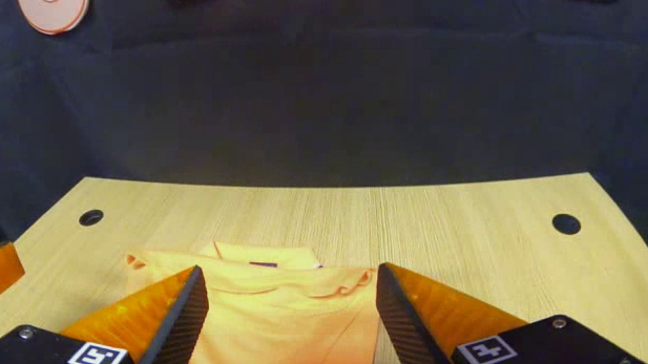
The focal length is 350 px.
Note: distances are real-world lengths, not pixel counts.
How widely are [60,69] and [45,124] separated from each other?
17.9cm

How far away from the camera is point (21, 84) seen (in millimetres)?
460

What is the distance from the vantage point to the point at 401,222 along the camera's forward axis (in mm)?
503

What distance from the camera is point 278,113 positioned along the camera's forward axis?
0.487 meters

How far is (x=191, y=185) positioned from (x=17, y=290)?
0.411 metres

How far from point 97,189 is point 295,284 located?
1.715ft

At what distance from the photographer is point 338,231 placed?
49.8 cm

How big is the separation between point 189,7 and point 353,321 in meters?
0.479

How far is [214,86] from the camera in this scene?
1.502 feet

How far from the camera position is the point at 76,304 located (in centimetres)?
34.7

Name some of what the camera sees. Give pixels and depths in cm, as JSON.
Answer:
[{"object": "shirt", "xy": [279, 350], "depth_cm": 31.3}]

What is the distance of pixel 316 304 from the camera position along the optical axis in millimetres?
364

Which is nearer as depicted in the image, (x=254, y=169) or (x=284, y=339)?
(x=284, y=339)

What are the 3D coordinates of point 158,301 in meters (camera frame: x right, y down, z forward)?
(-0.062, 0.056, 0.114)

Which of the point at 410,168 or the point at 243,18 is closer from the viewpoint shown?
the point at 243,18

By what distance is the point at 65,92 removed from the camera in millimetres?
491

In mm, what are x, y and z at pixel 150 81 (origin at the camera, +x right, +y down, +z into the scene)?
(-270, -174, 457)

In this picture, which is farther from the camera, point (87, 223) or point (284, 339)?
point (87, 223)
